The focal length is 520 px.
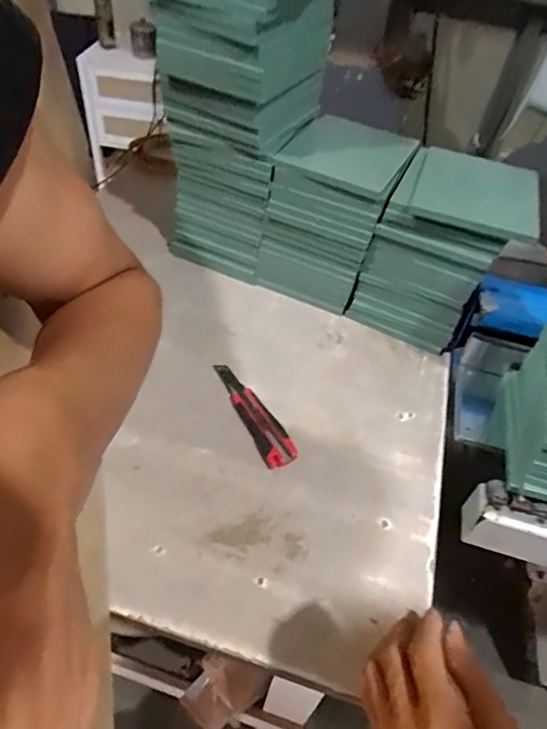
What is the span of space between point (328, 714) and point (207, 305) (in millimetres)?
1108

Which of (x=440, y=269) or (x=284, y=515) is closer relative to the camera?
(x=284, y=515)

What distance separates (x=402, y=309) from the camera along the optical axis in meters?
0.773

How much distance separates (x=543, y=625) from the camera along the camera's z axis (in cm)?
113.4

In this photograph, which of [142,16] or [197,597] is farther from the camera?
[142,16]

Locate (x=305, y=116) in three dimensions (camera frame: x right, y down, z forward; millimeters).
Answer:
(52, -397, 831)

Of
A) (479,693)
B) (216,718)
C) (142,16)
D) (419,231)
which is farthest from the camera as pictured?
(142,16)

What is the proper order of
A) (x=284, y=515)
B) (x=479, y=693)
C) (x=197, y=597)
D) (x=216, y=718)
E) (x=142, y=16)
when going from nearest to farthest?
1. (x=479, y=693)
2. (x=197, y=597)
3. (x=284, y=515)
4. (x=216, y=718)
5. (x=142, y=16)

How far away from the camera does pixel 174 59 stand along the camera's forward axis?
647 millimetres

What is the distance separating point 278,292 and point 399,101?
1313 millimetres

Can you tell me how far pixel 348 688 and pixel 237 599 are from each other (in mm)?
129

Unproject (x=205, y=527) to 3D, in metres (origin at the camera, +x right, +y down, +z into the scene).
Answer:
(-0.074, 0.177, 0.565)

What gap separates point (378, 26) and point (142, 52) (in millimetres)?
879

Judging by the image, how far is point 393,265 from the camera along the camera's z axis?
0.730m

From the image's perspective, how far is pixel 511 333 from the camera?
2.273 feet

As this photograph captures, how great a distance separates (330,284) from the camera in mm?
798

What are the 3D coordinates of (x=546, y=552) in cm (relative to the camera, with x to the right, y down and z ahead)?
(32.5, 22.4, 61.9)

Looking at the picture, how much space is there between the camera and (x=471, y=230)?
25.05 inches

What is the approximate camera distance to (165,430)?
644mm

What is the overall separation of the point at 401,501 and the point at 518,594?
99.5cm

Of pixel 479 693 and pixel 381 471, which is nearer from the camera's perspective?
pixel 479 693

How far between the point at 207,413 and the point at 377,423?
22.6cm

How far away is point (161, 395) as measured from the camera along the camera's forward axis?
68.0 centimetres
